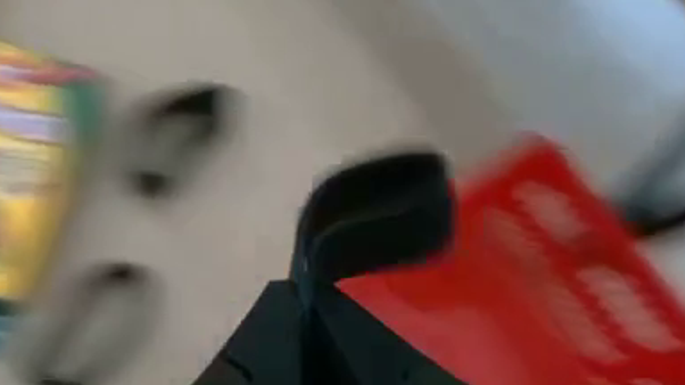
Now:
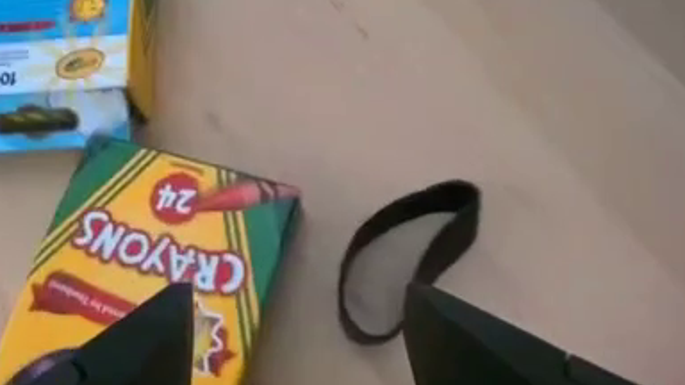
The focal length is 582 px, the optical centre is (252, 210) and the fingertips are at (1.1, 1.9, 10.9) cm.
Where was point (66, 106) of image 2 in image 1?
out of view
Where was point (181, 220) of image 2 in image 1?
[12, 89]
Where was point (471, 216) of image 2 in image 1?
[220, 118]
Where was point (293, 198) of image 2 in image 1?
[107, 83]
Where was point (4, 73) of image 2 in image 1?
out of view
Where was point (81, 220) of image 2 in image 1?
out of view
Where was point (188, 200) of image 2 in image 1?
[18, 76]
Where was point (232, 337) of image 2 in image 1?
[59, 174]
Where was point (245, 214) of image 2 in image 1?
[69, 90]
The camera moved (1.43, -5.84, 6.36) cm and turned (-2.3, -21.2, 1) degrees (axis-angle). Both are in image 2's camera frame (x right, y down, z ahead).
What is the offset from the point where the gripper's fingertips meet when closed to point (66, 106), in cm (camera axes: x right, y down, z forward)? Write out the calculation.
Match in image 1: out of view, so can't triangulate
Estimated depth ≈ 19.9 cm
Right of the camera = (x - centre x) × depth / focal length = (66 - 252) × 19.9 / 582 = -6.4 cm
Down from the camera = (y - centre y) × depth / focal length = (106 - 210) × 19.9 / 582 = -3.6 cm
From the fingertips = (right, down, depth) - fingertips = (-6.4, -3.6, 19.9) - (1.1, 1.9, 10.9) = (-7.5, -5.5, 9.0) cm
Between the fingers? no
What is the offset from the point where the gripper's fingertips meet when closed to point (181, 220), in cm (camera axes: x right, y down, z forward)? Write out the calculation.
Match in image 1: (12, 89)
Lens distortion: small
With the camera's turn undone = (12, 89) rotated by (2.3, 21.2, -1) degrees = (237, 77)
Parallax in y = 77 - 220 = -143 px
Pixels from centre = 77 - 210 = -133 px
Depth = (focal length × move down - pixels from centre × move ahead) / parallax = (582 × (-5.84) - (-133) × 6.36) / (-143) = (-3398.88 - (-845.88)) / (-143) = -2553 / (-143) = 17.9 cm
Right of the camera = (x - centre x) × depth / focal length = (181 - 252) × 17.9 / 582 = -2.2 cm
Down from the camera = (y - centre y) × depth / focal length = (220 - 210) × 17.9 / 582 = 0.3 cm
From the fingertips = (right, down, depth) - fingertips = (-2.2, 0.3, 17.9) - (1.1, 1.9, 10.9) = (-3.3, -1.6, 7.0) cm
Between the fingers? no
